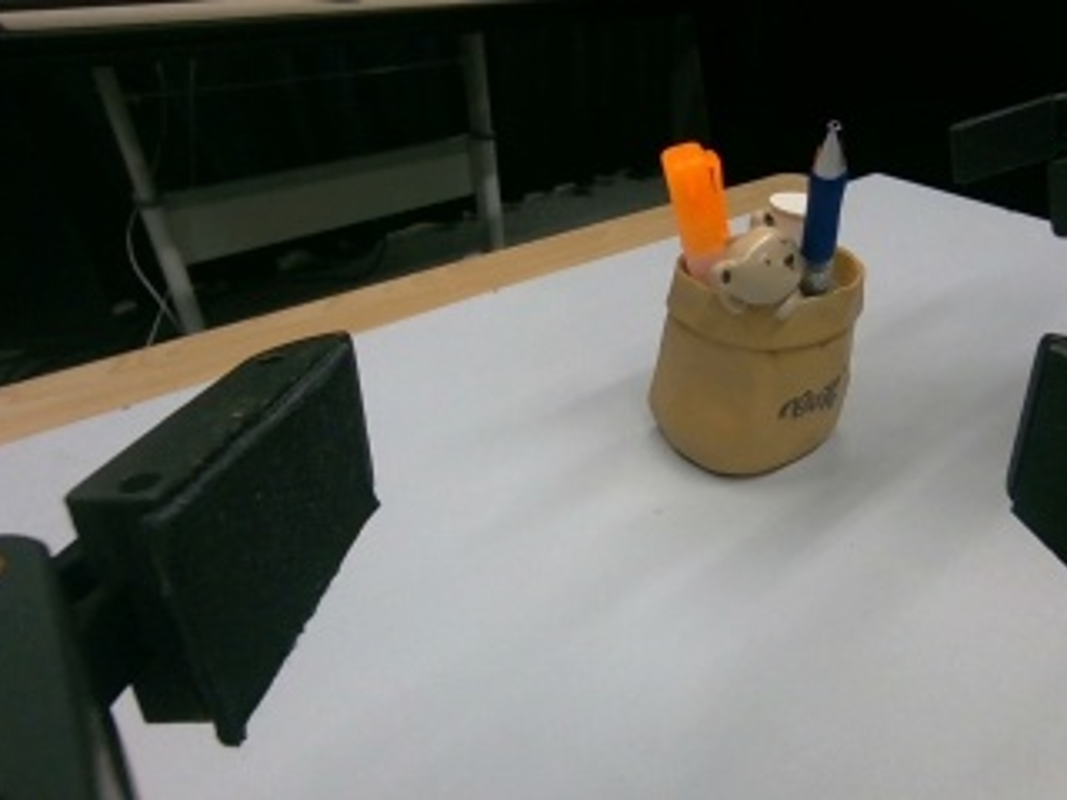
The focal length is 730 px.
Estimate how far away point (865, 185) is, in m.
0.64
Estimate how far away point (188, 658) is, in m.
0.06
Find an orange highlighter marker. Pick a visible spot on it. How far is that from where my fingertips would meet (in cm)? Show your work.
Where the fingertips would meet: at (701, 414), depth ≈ 11.2 cm
Orange highlighter marker: at (688, 161), depth ≈ 25.7 cm
Forward = object depth − fingertip depth = 25.7 − 11.2 = 14.5 cm
Right of the fingertips ≈ 0.8 cm
Down from the fingertips ≈ -8.7 cm
Straight-line distance = √(forward² + right² + down²) = √(14.5² + 0.8² + (-8.7)²) = 16.9 cm
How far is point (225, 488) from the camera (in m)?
0.07
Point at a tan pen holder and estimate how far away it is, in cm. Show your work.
Position in the image: (748, 391)
Opposite edges: (661, 341), (849, 374)
Size in the image = √((849 − 661)² + (374 − 341)²) = 191 px
True size ≈ 7.7 cm
Depth = focal length × true size ÷ size in the image = 730 × 7.7 ÷ 191 = 29.4 cm
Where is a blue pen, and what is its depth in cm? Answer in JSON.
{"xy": [831, 165], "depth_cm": 22.3}
